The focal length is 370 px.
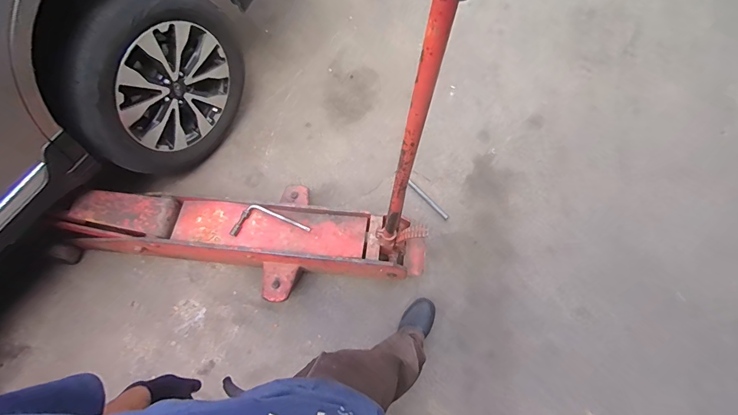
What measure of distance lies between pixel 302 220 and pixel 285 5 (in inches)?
62.07

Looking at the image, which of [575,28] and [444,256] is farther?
[575,28]

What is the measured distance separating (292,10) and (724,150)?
236.7 centimetres

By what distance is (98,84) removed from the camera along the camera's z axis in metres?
1.195

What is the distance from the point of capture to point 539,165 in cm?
168.9

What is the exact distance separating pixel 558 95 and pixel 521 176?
57.0 centimetres

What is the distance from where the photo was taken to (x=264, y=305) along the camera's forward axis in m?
1.542

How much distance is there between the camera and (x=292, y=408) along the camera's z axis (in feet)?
0.997

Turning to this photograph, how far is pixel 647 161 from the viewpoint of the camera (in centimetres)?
185.1

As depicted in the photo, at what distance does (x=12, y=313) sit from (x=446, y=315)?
1769 millimetres

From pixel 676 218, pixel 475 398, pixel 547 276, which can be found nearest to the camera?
pixel 475 398

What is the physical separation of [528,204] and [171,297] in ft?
5.206

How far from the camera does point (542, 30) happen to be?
6.929 feet

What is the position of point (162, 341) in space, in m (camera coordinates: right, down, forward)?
(-0.821, 0.533, 1.475)

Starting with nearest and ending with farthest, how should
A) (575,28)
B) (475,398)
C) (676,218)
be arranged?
1. (475,398)
2. (676,218)
3. (575,28)

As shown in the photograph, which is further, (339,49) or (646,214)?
(339,49)

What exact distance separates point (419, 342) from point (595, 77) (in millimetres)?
1661

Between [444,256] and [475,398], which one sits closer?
[475,398]

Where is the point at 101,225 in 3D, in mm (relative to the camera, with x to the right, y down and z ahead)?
(-1022, 69, 1415)

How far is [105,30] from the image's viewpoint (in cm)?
113.5

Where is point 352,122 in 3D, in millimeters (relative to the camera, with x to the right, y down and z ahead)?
(-88, -445, 1939)

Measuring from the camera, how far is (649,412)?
119.4 centimetres

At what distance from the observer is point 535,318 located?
1.435 metres
